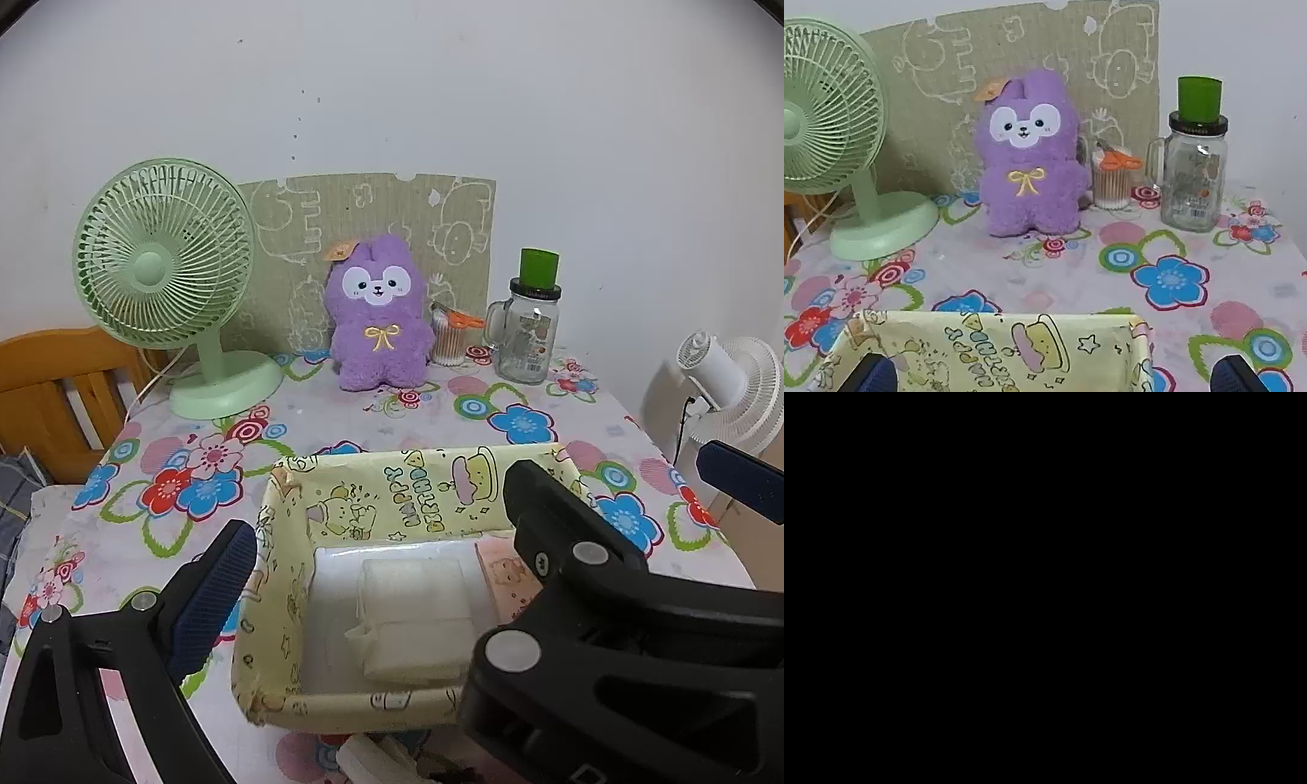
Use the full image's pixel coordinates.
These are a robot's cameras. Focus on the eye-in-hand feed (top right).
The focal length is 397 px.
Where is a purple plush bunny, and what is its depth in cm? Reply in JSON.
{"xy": [1027, 161], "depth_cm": 46.8}
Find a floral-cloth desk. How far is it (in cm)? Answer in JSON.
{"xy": [1248, 309], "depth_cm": 35.3}
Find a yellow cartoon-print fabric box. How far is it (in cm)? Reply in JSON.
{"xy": [991, 333], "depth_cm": 24.3}
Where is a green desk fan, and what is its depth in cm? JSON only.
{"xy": [811, 142], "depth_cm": 35.8}
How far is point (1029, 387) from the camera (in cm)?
26.1
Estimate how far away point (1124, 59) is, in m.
0.502
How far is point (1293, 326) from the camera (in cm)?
32.6
